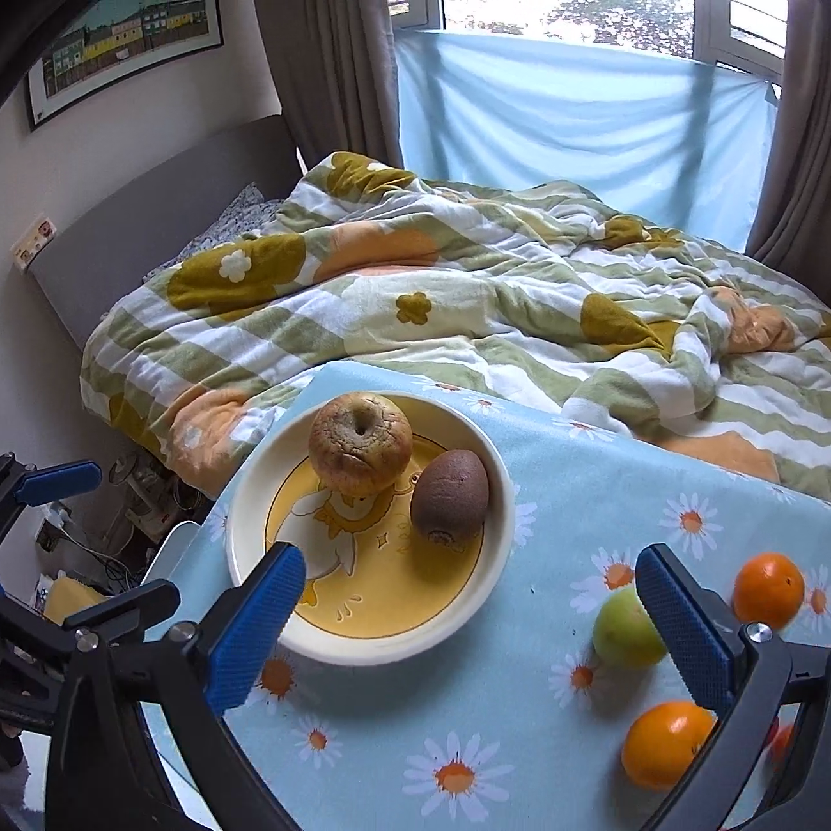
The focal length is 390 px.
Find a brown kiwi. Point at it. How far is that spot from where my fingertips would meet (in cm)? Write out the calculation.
Where the fingertips would meet: at (470, 545), depth: about 12.9 cm
Brown kiwi: at (450, 495), depth: about 23.7 cm
Forward = object depth - fingertip depth = 23.7 - 12.9 = 10.8 cm
Right of the fingertips: about -1.1 cm
Down from the fingertips: about -0.1 cm
Distance = sqrt(forward^2 + right^2 + down^2) = sqrt(10.8^2 + (-1.1)^2 + (-0.1)^2) = 10.9 cm
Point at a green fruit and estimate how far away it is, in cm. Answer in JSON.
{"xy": [624, 638], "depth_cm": 18.2}
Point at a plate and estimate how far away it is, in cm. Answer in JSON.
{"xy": [387, 592], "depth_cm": 23.6}
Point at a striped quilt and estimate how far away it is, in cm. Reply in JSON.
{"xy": [553, 301], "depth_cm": 64.8}
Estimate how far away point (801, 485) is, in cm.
40.9
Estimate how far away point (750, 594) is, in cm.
19.1
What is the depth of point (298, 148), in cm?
112.2
